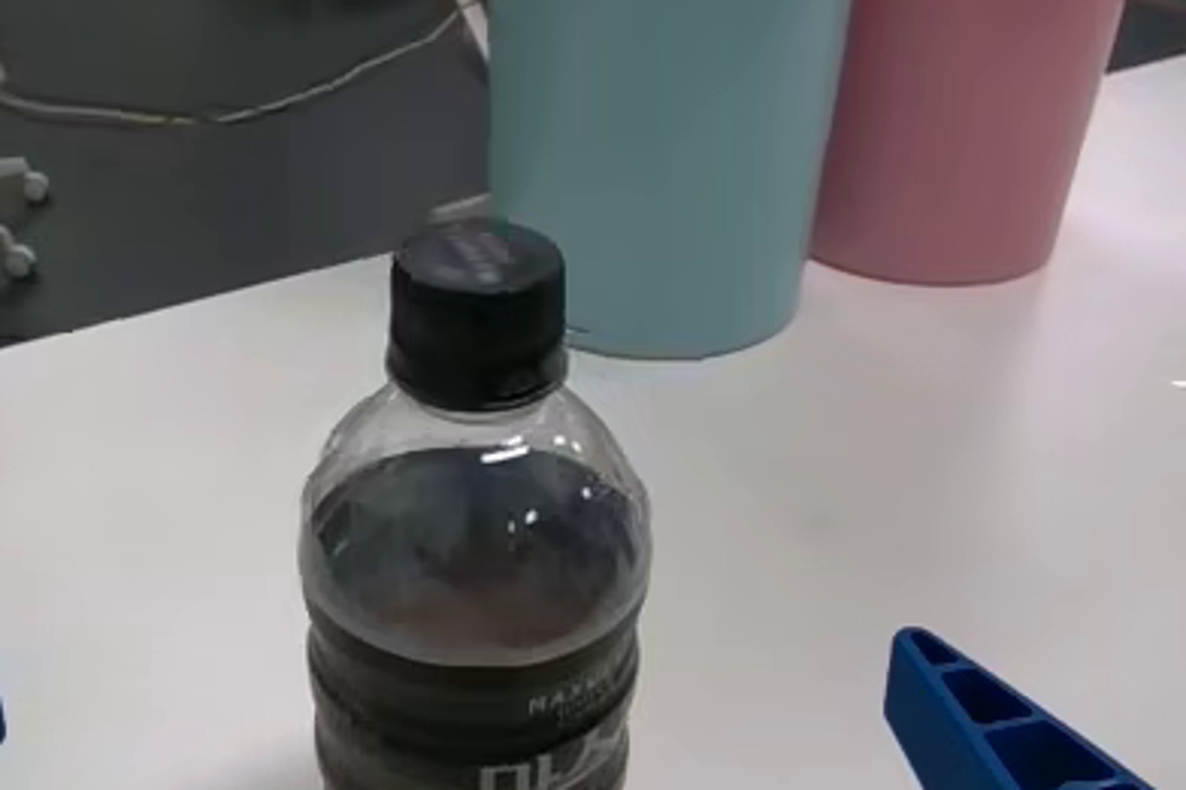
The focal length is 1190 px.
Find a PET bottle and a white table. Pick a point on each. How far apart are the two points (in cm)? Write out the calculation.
PET bottle: pixel (476, 637), depth ≈ 20.5 cm
White table: pixel (101, 516), depth ≈ 43.1 cm
Difference across the image ≈ 13.3 cm
Depth difference = 43.1 - 20.5 = 22.6 cm
Distance = √(difference across the image² + depth difference²) = √(13.3² + 22.6²) = 26.2 cm
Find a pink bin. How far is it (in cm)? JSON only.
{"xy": [999, 19], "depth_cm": 51.2}
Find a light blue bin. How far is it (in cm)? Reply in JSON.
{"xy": [667, 46], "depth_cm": 44.9}
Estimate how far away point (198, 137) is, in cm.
318.5
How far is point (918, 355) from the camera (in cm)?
52.4
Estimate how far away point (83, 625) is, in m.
0.381
